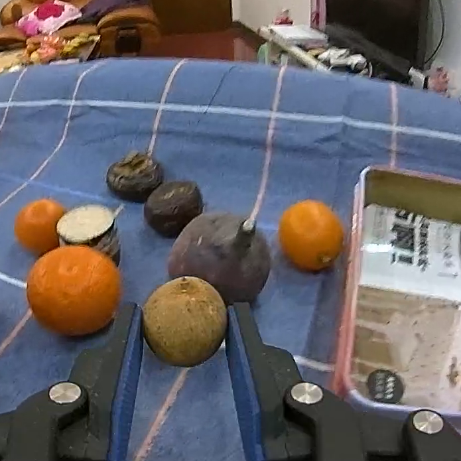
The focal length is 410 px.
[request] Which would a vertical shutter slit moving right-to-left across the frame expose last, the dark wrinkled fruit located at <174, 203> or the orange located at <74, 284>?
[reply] the orange
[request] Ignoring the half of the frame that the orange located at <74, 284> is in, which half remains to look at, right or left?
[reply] right
